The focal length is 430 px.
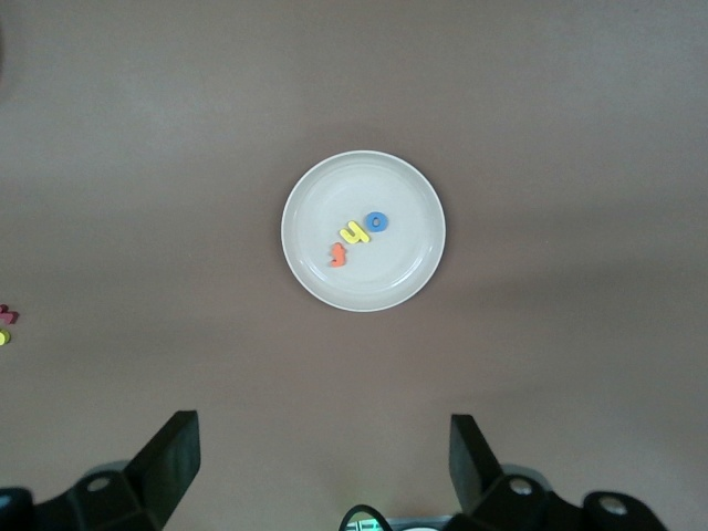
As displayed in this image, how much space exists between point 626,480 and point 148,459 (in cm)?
73.7

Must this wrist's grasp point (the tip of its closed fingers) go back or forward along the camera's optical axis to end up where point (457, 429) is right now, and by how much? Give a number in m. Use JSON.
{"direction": "back", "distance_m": 0.028}

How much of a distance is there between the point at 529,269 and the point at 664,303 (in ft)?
0.60

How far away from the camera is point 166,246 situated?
0.56m

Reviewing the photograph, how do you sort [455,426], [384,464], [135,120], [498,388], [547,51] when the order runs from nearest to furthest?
[455,426], [547,51], [135,120], [498,388], [384,464]

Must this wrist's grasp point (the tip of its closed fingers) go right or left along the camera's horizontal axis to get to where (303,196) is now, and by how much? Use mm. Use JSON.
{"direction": "left", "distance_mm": 53}

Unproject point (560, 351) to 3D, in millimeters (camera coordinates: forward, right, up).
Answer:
(576, 275, -114)

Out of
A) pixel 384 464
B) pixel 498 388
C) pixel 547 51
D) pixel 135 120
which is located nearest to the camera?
pixel 547 51

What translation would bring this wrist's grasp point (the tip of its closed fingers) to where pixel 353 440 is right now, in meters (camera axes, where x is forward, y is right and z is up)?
(0.466, 0.006, -0.196)

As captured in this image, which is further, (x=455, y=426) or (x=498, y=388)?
(x=498, y=388)

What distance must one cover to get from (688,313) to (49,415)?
916 mm

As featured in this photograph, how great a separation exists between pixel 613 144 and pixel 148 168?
56.3 centimetres

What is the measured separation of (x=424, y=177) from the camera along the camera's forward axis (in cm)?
49.6

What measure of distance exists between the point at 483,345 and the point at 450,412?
11.2 cm

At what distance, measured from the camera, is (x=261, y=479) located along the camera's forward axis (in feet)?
2.16

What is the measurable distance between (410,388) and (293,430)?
0.18 meters

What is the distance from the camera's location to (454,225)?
0.54 metres

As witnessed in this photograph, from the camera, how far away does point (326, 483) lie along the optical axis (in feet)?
2.15

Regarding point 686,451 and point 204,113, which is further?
point 686,451

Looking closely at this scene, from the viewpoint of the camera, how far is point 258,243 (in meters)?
0.55

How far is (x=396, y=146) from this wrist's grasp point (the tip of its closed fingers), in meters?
0.41

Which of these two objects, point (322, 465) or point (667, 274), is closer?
point (667, 274)

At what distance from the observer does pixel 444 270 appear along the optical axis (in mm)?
551

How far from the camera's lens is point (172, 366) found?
0.61m

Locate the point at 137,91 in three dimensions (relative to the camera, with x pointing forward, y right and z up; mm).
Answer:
(505, -261, 210)

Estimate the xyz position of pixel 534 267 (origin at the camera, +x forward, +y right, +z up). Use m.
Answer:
(0.545, 0.227, 0.000)

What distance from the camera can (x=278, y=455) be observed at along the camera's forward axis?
643 mm
